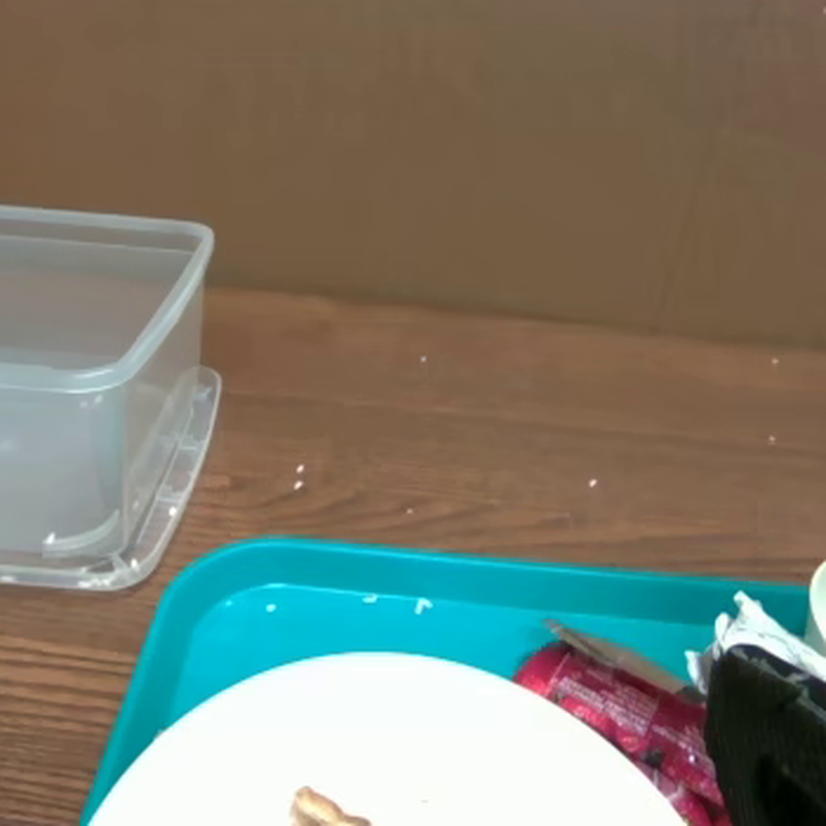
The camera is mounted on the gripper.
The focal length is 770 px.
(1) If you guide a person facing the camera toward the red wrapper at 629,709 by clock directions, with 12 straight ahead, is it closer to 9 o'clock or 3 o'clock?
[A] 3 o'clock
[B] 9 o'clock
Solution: B
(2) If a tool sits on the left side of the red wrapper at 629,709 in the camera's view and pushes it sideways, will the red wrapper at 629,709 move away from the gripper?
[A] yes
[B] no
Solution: A
